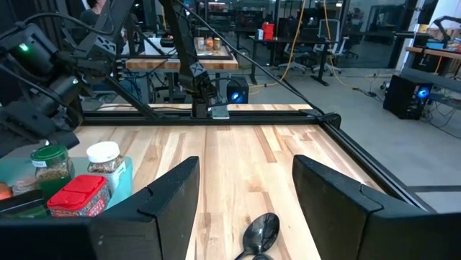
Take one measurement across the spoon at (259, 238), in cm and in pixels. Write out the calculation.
Real size ≈ 4.6 cm
Edge pixels: (244, 233), (274, 243)
Size in pixels = √((274 − 244)² + (243 − 233)²) = 32 px
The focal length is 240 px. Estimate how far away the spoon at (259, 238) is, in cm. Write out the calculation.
Distance from the camera = focal length × real size ÷ size in pixels = 240 × 4.6 ÷ 32 = 34.5 cm
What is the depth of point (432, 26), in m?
3.365
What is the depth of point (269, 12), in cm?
407.7
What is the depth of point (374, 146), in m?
2.355
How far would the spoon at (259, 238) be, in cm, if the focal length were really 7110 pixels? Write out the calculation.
Distance from the camera = focal length × real size ÷ size in pixels = 7110 × 4.6 ÷ 32 = 1022.1 cm
